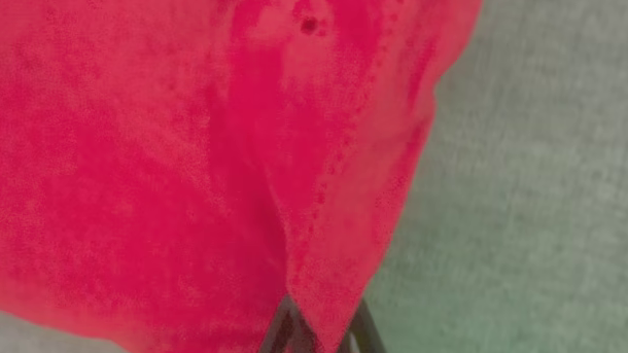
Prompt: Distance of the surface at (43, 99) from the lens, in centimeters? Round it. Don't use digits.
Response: Eleven centimetres.

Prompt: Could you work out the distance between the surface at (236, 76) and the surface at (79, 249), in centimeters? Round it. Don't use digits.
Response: Five centimetres.

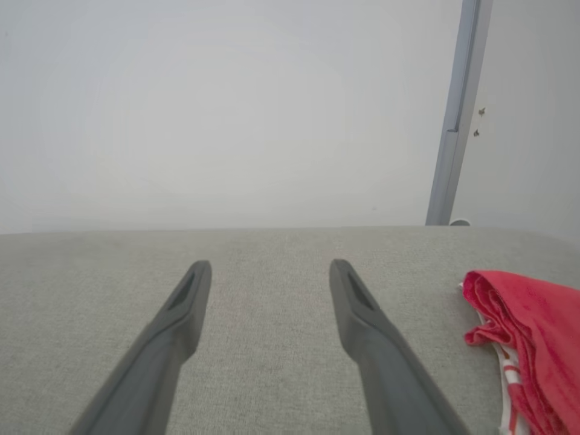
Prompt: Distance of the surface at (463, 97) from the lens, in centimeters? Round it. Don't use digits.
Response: Fifty-five centimetres.

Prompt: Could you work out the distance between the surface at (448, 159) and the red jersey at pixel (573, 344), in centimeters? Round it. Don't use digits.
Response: Forty-six centimetres.

